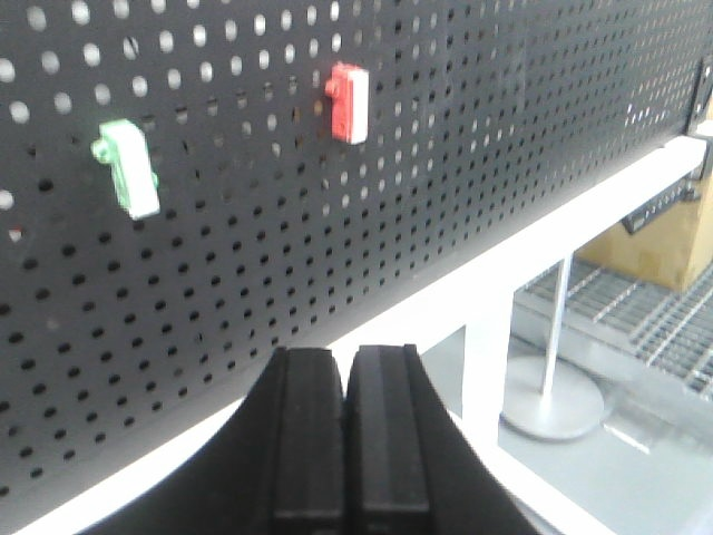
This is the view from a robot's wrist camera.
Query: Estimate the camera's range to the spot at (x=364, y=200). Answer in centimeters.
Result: 35.5 cm
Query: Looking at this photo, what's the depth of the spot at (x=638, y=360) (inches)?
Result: 51.7 in
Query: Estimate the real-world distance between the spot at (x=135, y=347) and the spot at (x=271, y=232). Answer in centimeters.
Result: 9.4 cm
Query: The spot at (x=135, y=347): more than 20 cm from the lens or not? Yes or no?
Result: Yes
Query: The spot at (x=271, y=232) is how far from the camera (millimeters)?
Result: 315 mm
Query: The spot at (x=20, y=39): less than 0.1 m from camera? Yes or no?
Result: No
